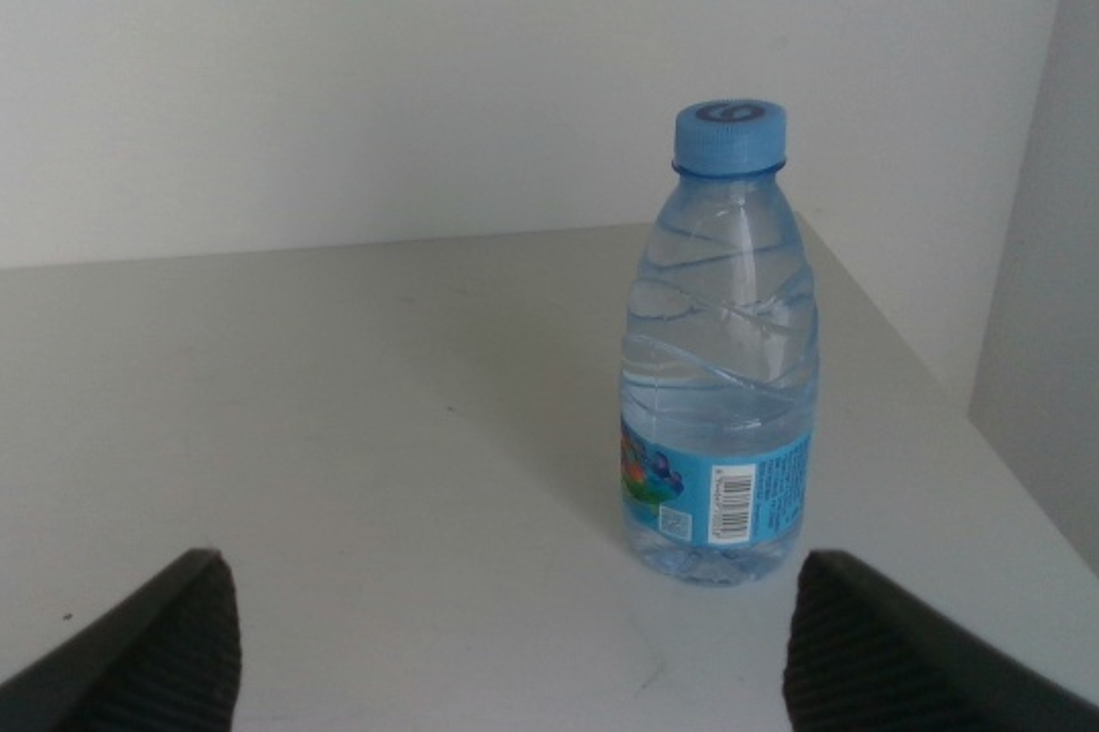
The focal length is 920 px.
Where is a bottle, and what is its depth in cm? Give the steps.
Position in the image: (719, 344)
Endpoints: (623, 342), (817, 342)
Size in the image = 817 - 623 = 194 px
Real size ~ 6.2 cm
Distance = focal length * real size / size in the image = 920 * 6.2 / 194 = 29.4 cm
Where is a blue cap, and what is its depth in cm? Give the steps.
Position in the image: (727, 129)
Endpoints: (676, 138), (784, 138)
Size in the image = 784 - 676 = 108 px
Real size ~ 3.0 cm
Distance = focal length * real size / size in the image = 920 * 3.0 / 108 = 25.6 cm
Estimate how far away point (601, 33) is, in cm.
56.4
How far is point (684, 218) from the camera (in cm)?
28.7
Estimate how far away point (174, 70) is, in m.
0.57
